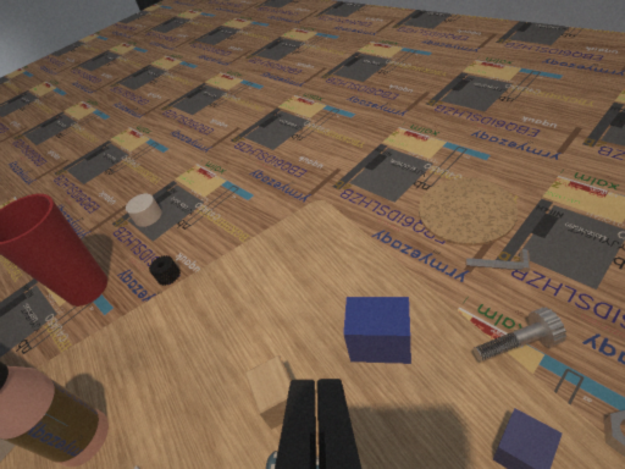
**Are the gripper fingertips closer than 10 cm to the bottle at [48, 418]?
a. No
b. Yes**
a

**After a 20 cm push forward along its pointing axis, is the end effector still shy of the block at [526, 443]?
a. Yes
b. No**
b

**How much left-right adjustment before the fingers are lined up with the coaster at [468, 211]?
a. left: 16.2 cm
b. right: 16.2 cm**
b

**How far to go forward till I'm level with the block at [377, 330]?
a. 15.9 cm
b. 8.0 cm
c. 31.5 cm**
a

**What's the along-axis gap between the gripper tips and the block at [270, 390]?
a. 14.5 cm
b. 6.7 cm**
a

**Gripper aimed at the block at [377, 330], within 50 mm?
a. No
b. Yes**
a

